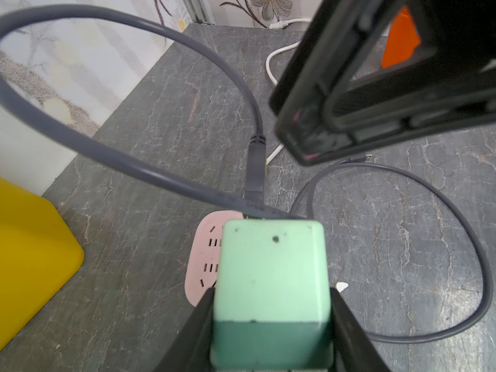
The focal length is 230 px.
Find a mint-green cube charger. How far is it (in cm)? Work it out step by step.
Position in the image: (272, 307)
Edges: (215, 294), (329, 294)
Size in pixels = 329 − 215 = 114 px
Physical size ≈ 3.7 cm
Distance = focal length × physical size / size in pixels = 230 × 3.7 / 114 = 7.5 cm
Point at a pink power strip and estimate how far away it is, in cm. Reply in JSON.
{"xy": [205, 252], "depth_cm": 25.9}
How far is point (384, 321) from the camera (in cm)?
22.7
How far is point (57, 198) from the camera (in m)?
0.369
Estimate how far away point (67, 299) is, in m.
0.285
